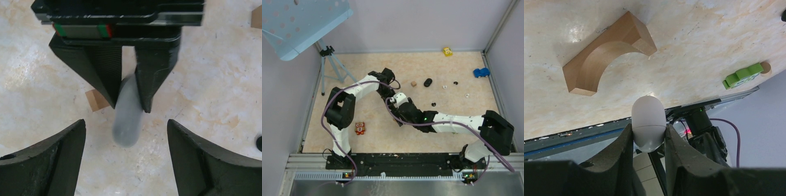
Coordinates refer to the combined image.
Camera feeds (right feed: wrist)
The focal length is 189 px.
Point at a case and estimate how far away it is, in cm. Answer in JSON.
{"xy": [649, 115], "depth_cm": 12.8}
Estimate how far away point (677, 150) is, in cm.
9.1
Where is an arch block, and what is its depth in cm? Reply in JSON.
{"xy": [608, 52], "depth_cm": 15.0}
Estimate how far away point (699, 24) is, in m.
0.175
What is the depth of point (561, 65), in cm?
15.5
